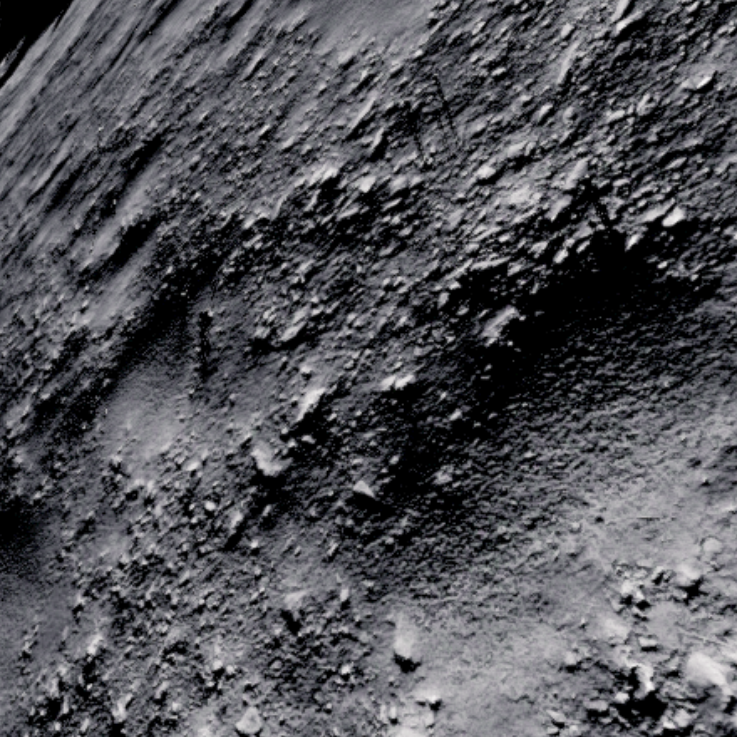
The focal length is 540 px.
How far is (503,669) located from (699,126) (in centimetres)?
129

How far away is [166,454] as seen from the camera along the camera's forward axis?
2333 millimetres

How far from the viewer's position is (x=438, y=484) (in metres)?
1.38

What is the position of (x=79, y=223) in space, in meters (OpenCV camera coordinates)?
(-2.64, -1.34, 4.86)

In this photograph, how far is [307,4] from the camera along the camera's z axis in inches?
124

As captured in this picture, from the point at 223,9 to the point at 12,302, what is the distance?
3.52 metres

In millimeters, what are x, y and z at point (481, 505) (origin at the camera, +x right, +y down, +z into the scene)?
(265, 312, 1280)

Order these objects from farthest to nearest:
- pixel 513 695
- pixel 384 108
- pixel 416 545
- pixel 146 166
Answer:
pixel 146 166 → pixel 384 108 → pixel 416 545 → pixel 513 695

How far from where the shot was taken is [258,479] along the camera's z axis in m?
1.86

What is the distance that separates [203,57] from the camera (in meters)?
4.24

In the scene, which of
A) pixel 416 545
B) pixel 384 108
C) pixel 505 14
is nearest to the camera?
pixel 416 545

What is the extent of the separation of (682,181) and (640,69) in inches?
16.4

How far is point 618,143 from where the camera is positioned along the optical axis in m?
1.34

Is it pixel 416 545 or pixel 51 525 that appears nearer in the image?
pixel 416 545

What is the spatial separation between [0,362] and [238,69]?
334 cm

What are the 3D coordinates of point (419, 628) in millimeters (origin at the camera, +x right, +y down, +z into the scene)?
(118, 588, 1287)

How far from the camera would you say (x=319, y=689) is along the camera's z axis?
142cm

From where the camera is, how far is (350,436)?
1.64 m

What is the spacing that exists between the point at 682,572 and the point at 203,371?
1.93 metres

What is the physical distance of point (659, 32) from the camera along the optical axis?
53.8 inches

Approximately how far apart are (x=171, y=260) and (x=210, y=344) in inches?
37.3

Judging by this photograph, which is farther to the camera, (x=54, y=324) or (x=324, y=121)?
(x=54, y=324)

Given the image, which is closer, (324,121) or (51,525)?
(324,121)
